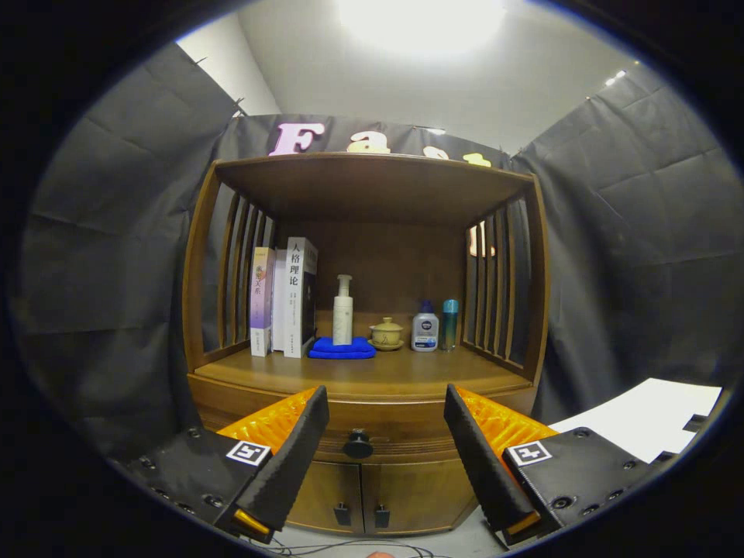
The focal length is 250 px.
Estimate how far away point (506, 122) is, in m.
1.447
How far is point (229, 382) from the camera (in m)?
0.290
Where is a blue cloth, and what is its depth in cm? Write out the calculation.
Location: (353, 351)
Endpoints: (311, 348), (373, 348)
Span in pixels = 373 - 311 = 62 px
Real span ~ 12.5 cm
Depth = focal length * real span / span in pixels = 250 * 12.5 / 62 = 50.4 cm
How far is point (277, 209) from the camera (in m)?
0.542
